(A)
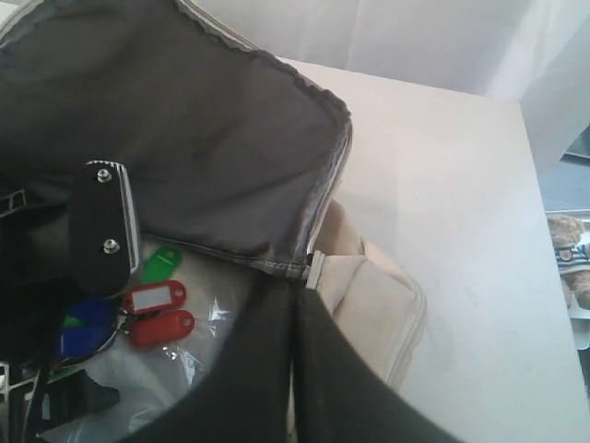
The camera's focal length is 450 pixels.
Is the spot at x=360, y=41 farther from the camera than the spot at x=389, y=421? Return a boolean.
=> True
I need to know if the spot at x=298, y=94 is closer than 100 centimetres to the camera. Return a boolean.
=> True
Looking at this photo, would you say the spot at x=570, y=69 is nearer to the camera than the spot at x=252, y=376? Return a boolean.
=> False
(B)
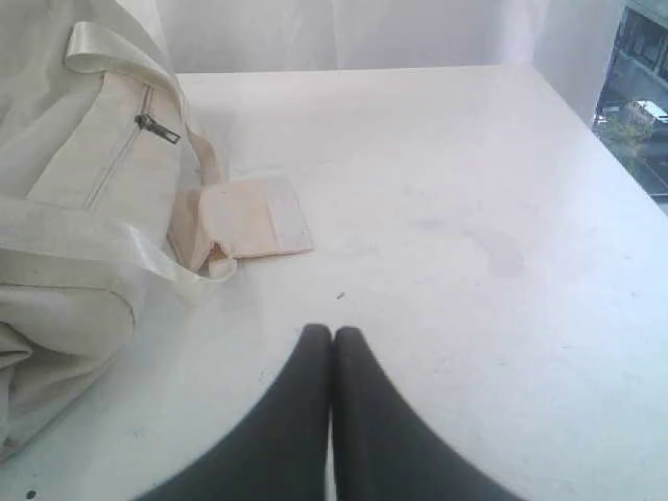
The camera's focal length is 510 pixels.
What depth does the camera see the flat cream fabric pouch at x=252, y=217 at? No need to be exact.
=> Looks like 42 centimetres.
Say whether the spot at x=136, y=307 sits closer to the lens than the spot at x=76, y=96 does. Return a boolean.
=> True
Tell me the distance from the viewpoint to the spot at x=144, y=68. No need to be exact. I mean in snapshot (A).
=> Approximately 40 centimetres.
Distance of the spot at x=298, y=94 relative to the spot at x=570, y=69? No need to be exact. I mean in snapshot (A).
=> approx 45 centimetres
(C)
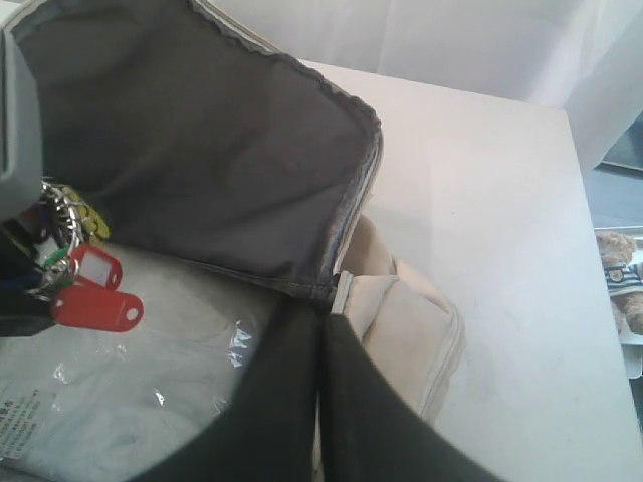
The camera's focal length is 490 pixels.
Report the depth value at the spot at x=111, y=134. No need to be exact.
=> It's about 40 centimetres away.
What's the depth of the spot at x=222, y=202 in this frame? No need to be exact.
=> It's about 42 centimetres away.
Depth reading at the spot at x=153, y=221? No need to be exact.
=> Its depth is about 40 centimetres.
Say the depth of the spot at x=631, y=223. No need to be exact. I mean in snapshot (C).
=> Roughly 152 centimetres from the viewpoint.
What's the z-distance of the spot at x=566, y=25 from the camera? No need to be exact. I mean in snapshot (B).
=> It's about 71 centimetres away.
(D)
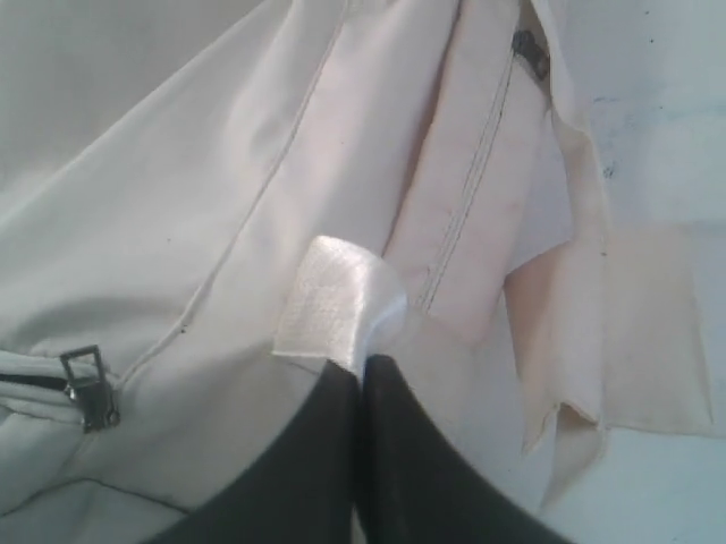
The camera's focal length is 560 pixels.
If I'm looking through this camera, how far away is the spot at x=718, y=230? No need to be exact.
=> 31 centimetres or so.
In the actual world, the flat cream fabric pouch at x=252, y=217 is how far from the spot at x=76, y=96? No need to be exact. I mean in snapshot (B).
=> Roughly 16 centimetres in a straight line.
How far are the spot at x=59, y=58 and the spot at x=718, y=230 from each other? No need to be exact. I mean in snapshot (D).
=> 37 centimetres or so.
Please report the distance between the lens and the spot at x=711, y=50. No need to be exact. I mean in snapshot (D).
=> That's 35 centimetres.
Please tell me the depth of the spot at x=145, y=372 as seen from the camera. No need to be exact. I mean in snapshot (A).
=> Looks like 35 centimetres.
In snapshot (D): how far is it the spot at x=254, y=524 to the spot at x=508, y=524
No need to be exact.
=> My estimate is 3 centimetres.
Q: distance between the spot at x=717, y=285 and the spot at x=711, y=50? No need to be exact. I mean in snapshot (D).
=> Roughly 15 centimetres.
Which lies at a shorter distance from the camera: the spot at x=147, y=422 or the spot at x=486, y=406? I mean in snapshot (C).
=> The nearer one is the spot at x=147, y=422.
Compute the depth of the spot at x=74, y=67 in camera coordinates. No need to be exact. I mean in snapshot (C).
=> 35 centimetres.
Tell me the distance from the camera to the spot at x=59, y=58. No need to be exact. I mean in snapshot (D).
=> About 31 centimetres.
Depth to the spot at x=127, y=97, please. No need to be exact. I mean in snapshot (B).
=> Maybe 39 centimetres.
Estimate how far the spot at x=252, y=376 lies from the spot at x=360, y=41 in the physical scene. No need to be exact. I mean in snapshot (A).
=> The distance is about 72 centimetres.
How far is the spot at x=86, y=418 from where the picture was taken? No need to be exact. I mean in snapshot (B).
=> Around 29 centimetres.
